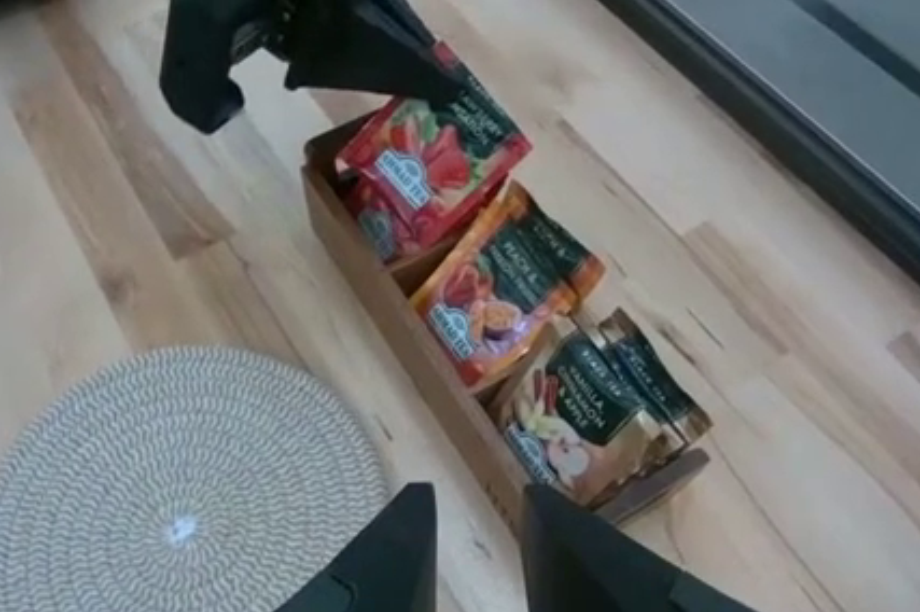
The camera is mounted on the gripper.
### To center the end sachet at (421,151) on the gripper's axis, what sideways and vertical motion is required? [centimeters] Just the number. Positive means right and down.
(-0.6, -4.4)

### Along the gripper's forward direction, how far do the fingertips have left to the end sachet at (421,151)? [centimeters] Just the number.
27.2

